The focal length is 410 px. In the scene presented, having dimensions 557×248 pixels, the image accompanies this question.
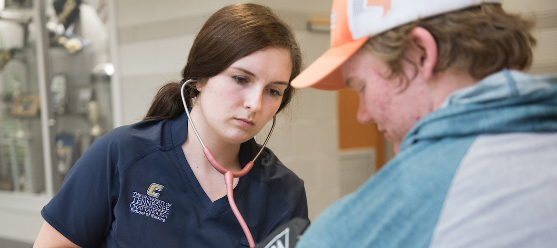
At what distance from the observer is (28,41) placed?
354 cm

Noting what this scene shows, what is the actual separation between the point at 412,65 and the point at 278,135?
1.93m

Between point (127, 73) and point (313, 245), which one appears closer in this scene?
point (313, 245)

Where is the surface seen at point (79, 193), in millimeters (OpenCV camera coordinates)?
(-494, 173, 1020)

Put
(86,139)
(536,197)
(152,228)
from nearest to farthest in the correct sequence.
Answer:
(536,197) < (152,228) < (86,139)

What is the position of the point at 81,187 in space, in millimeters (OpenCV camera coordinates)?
(-490, 158, 1022)

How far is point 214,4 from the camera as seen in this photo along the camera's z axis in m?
2.44

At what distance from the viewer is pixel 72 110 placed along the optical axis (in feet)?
11.4

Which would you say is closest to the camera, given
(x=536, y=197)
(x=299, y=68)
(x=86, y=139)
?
(x=536, y=197)

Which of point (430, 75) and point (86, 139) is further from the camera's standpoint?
point (86, 139)

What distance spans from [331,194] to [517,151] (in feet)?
8.34

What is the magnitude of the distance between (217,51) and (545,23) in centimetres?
184

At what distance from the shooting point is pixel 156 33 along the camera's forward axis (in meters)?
2.76

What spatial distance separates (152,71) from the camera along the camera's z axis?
2.77 metres

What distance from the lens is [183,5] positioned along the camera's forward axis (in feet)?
8.55

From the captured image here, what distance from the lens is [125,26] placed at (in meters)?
2.95

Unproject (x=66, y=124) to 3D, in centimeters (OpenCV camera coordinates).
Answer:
(-181, 1, 350)

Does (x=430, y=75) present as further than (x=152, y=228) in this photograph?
No

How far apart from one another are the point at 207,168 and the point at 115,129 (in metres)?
0.27

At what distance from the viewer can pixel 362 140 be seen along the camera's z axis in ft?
10.6

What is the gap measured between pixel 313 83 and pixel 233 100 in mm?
408

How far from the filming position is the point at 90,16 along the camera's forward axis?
328 centimetres

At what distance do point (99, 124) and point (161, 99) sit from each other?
2.38 m
